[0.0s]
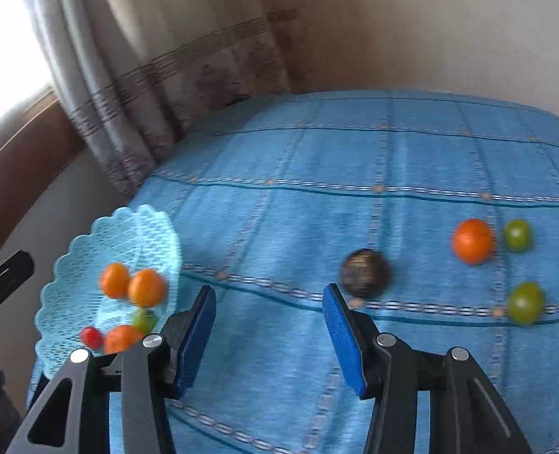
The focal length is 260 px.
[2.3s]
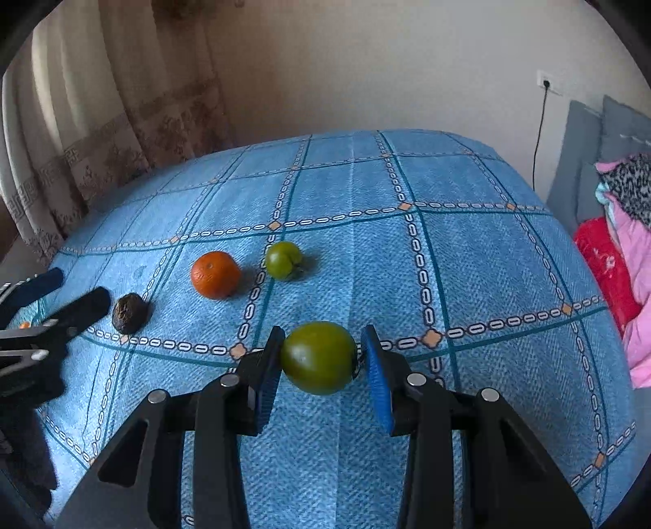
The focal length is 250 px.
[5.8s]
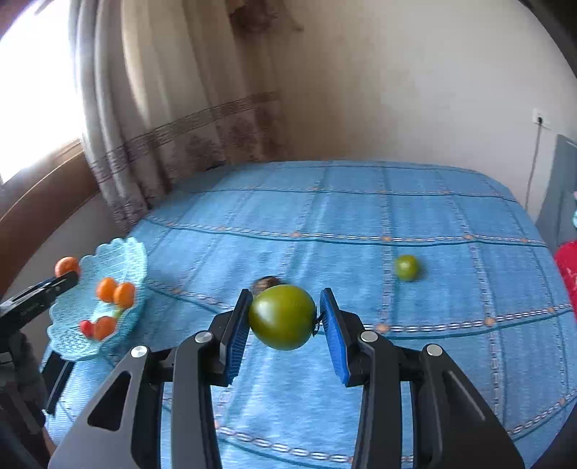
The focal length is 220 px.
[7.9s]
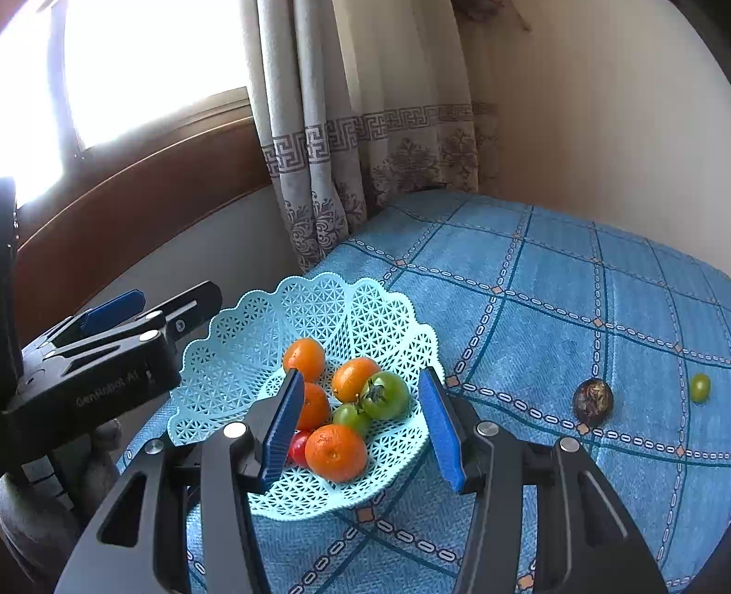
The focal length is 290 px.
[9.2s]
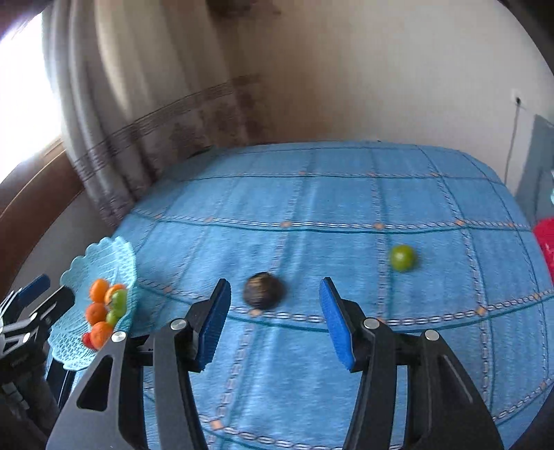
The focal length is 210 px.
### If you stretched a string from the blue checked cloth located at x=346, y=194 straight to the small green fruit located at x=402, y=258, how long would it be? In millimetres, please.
146

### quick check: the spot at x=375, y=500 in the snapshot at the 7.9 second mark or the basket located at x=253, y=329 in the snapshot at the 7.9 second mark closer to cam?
spot at x=375, y=500 in the snapshot at the 7.9 second mark

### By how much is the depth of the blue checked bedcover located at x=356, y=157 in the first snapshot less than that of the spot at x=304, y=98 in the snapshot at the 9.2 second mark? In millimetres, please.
626

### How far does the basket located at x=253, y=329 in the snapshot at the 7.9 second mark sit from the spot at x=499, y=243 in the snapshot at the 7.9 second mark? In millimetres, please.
324

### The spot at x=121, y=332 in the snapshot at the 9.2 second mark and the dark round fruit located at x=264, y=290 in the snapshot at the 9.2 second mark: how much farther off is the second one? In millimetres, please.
142

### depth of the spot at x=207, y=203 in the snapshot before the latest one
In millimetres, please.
330

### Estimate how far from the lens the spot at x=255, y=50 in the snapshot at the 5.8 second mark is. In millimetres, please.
806

